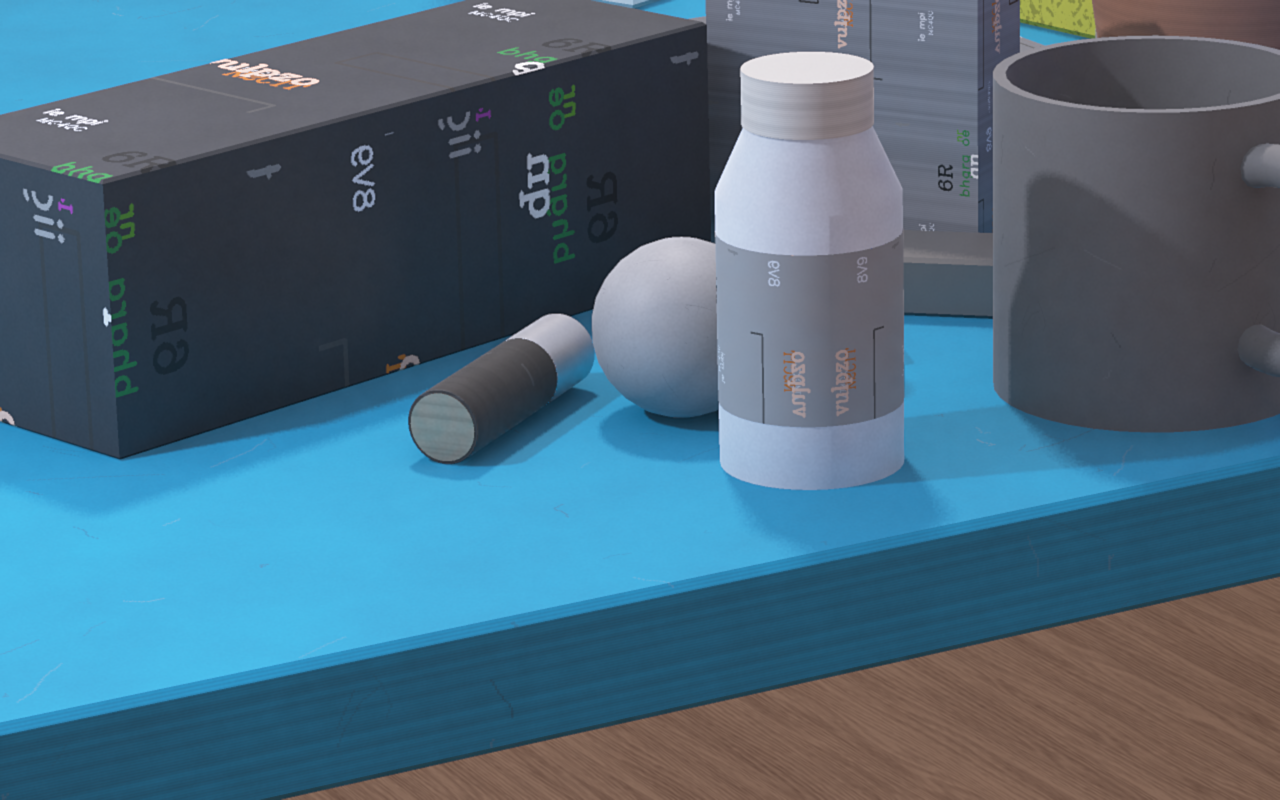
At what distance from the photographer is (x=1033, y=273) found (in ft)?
3.574

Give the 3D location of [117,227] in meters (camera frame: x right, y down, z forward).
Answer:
(-0.121, -0.040, 1.069)

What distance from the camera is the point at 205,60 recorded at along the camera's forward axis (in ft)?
4.807

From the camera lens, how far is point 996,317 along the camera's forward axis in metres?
1.112

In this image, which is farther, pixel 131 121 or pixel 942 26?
pixel 942 26

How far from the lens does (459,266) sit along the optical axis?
45.38 inches

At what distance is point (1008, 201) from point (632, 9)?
162 mm

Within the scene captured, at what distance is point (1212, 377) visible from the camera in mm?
1083

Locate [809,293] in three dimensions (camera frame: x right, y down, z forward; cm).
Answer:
(3.8, -2.4, 103.8)

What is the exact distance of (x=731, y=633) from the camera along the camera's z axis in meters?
1.004

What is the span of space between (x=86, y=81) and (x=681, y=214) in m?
0.301

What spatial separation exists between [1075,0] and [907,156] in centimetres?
27.6

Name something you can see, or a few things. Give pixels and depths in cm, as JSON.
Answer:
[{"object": "battery", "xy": [500, 389], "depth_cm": 108.2}, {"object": "bottle", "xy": [809, 281], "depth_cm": 103.7}]

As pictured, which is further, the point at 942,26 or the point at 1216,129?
the point at 942,26

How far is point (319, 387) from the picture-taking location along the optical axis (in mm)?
1126

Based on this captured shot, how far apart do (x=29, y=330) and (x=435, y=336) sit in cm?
10.9

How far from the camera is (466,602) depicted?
3.238 ft

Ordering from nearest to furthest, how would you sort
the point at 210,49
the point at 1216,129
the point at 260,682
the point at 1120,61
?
the point at 260,682, the point at 1216,129, the point at 1120,61, the point at 210,49
